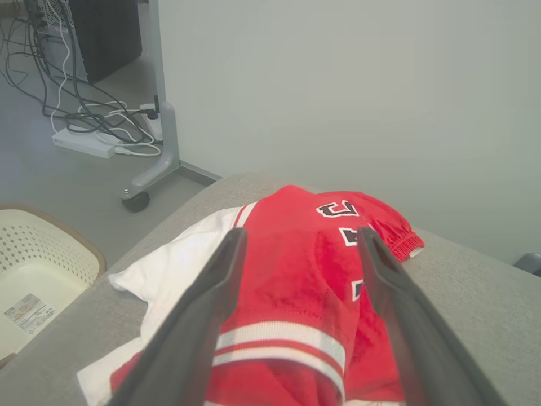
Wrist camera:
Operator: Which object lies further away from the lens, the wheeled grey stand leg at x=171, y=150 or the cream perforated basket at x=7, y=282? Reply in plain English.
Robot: That would be the wheeled grey stand leg.
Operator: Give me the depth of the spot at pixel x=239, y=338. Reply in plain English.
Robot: It's roughly 12.3 cm from the lens.
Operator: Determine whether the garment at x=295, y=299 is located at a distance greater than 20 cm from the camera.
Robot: No
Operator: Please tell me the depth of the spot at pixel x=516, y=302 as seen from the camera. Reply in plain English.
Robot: 25.3 cm.
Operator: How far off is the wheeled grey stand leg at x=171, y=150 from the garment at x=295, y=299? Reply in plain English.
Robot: 77.9 cm or so.
